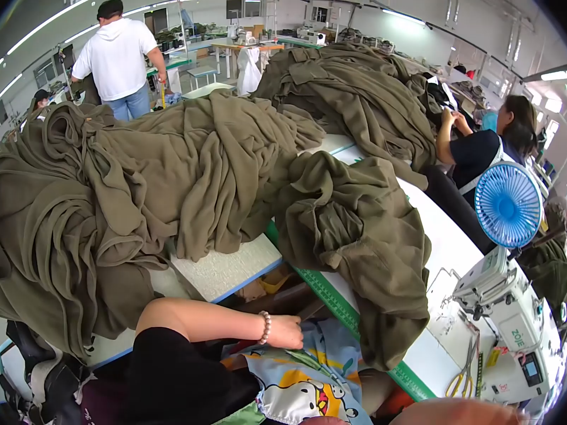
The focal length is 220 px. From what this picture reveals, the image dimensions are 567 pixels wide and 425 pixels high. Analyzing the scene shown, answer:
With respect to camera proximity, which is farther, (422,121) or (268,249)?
(422,121)

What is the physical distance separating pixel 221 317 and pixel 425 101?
4.552ft

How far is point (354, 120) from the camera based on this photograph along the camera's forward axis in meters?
0.680

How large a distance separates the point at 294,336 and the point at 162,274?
301mm

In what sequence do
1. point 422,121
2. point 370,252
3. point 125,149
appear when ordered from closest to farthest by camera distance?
point 370,252, point 125,149, point 422,121

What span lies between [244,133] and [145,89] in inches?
59.19

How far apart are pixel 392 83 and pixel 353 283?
78.0 centimetres

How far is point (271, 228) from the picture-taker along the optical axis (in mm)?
505

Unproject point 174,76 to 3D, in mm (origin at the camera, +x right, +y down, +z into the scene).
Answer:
(-1245, -1588, 1944)

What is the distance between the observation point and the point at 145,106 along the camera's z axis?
133.7 centimetres

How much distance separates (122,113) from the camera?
49.54 inches

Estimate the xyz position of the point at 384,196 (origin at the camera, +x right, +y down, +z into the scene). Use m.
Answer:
(0.240, -0.039, 0.484)

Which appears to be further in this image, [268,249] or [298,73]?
[298,73]

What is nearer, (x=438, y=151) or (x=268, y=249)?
(x=268, y=249)

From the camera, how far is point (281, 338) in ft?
1.182

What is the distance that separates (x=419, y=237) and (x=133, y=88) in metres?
1.812

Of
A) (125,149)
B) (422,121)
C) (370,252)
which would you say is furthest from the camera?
(422,121)

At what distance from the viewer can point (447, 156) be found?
0.719 meters

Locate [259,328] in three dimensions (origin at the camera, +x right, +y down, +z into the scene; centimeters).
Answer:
(-4.3, 20.7, 35.1)

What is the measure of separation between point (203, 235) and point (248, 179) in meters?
0.147

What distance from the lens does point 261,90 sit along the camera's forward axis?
97.2cm

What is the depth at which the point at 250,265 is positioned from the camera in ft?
1.437

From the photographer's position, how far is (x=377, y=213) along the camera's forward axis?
15.91 inches
